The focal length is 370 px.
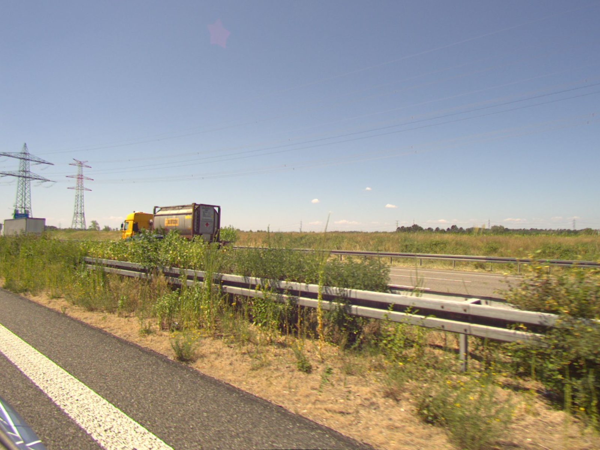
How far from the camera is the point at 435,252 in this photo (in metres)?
25.4

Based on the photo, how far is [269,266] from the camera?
6256 millimetres

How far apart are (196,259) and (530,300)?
219 inches

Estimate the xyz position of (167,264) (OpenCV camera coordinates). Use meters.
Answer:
(-2.58, 0.74, 7.26)

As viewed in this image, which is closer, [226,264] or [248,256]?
[248,256]

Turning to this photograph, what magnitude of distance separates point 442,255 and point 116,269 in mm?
21278

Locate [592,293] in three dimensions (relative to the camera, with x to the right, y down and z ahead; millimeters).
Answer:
(2333, 532, 2988)

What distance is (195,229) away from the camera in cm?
2772

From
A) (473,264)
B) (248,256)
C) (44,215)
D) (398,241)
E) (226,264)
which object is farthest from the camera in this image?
(44,215)

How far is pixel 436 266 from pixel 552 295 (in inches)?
829

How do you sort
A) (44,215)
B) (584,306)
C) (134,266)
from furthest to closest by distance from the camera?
(44,215) > (134,266) > (584,306)

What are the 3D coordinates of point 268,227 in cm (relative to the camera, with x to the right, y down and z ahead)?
(-47, 4, 566)

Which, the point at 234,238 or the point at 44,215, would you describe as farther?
the point at 44,215

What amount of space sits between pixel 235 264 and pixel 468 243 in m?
22.4

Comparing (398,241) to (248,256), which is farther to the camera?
(398,241)

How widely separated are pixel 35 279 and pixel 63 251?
46.1 inches

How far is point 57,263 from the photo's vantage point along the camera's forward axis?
35.3ft

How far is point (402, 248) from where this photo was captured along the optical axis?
2719 centimetres

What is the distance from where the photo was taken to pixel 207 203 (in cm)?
2705

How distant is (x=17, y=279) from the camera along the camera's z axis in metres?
9.82

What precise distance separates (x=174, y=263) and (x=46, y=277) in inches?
192

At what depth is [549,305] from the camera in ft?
10.7

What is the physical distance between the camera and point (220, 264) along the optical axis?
7.12 m
